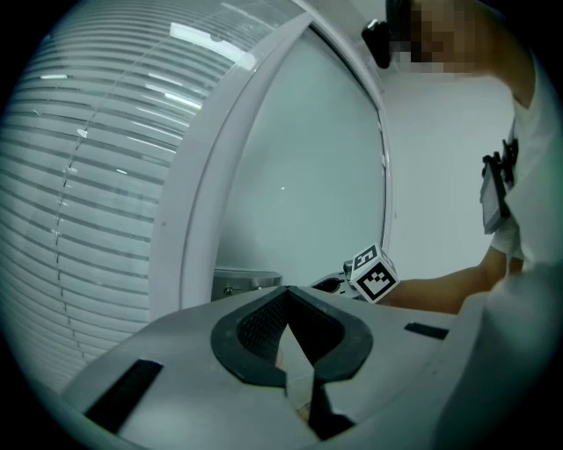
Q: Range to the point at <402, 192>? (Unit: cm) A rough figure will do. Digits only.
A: 79
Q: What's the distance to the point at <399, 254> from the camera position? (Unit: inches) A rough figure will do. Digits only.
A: 29
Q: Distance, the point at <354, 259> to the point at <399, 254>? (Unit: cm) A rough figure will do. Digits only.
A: 85
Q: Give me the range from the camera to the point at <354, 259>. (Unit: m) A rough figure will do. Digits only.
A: 0.24
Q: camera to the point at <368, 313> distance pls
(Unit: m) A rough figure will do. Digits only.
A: 0.06
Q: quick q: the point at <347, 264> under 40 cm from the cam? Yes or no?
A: Yes.
